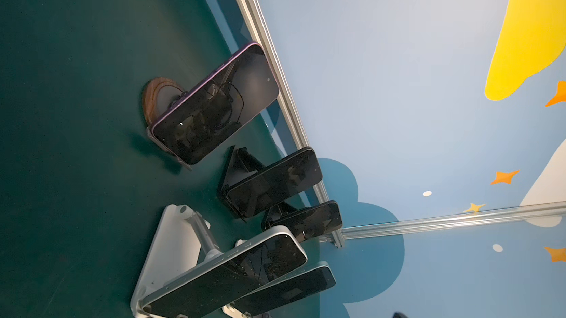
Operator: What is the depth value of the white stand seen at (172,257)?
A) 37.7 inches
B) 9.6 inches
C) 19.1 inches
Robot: B
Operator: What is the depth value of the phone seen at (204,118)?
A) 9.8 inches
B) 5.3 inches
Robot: A
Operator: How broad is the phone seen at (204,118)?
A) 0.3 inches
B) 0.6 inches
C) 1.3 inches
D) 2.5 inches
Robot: D
